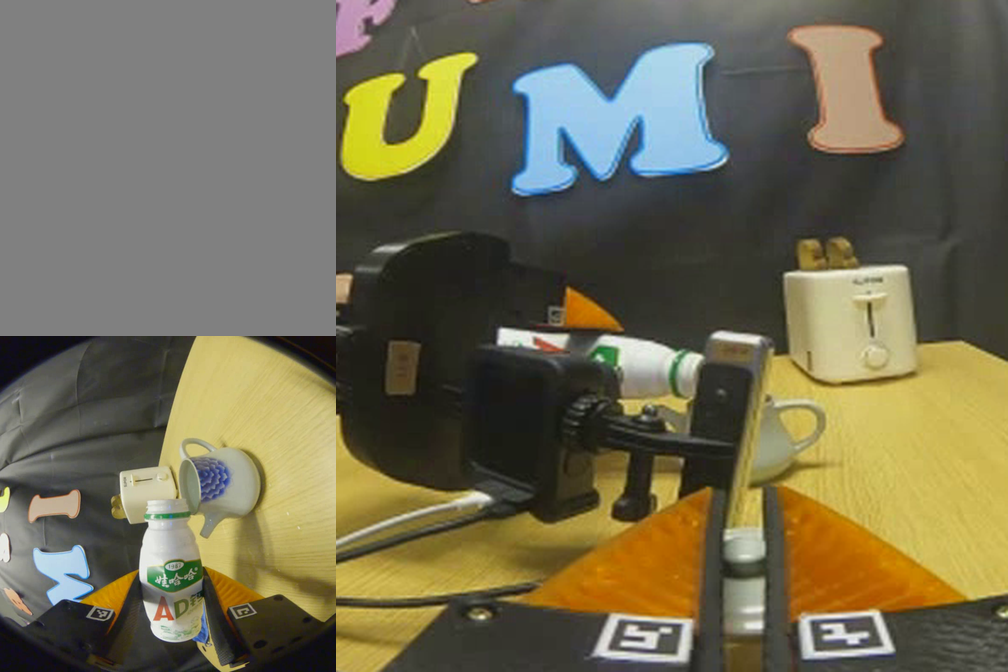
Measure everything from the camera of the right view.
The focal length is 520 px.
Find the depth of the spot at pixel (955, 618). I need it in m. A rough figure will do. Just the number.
0.06

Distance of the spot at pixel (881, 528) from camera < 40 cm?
yes

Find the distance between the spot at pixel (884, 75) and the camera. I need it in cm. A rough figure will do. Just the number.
69

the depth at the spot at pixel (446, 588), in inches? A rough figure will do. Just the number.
8

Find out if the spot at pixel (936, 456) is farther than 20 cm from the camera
yes

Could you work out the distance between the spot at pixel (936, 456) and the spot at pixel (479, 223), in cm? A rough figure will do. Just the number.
80

